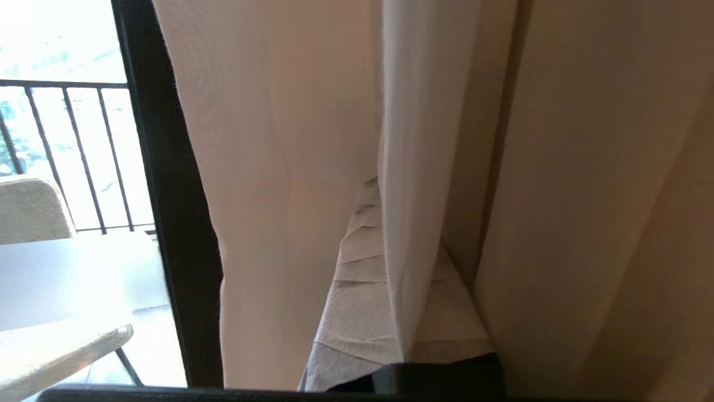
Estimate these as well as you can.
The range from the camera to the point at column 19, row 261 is 139.3 centimetres.
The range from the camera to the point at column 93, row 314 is 129.3 centimetres.
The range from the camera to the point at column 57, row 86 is 154.0 centimetres.
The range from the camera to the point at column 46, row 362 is 112.2 centimetres.
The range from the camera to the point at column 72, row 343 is 118.5 centimetres.
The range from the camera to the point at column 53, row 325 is 124.5 centimetres.
